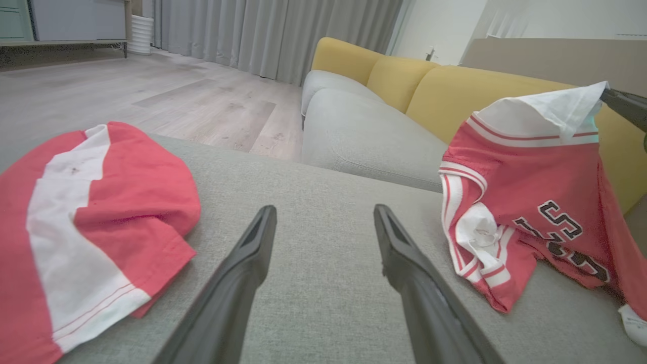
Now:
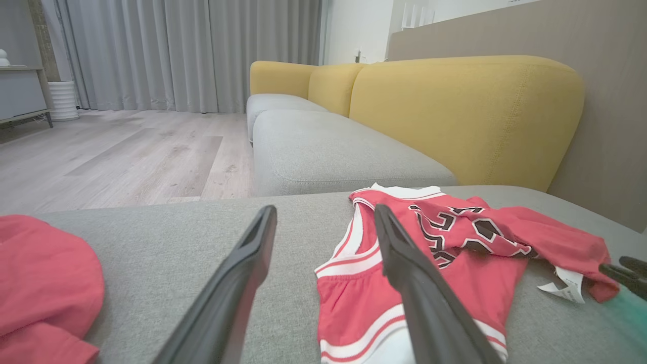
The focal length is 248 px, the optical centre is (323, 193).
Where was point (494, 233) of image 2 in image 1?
moved
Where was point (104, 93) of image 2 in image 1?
[177, 37]
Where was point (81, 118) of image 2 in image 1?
[152, 55]
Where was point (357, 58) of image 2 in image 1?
[428, 56]
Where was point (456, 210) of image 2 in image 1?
moved
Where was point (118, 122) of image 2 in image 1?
[184, 67]
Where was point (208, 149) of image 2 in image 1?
[261, 112]
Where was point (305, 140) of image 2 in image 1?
[364, 125]
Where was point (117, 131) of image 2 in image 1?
[182, 75]
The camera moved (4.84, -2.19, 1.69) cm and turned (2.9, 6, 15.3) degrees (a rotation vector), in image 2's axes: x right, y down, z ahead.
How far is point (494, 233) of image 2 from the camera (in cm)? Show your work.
Match in image 1: it moved, so can't triangulate
Estimated depth ~ 26.1 cm
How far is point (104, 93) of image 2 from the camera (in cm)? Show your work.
Match in image 1: (177, 37)
Lens distortion: too large to triangulate
Estimated depth ~ 280.8 cm
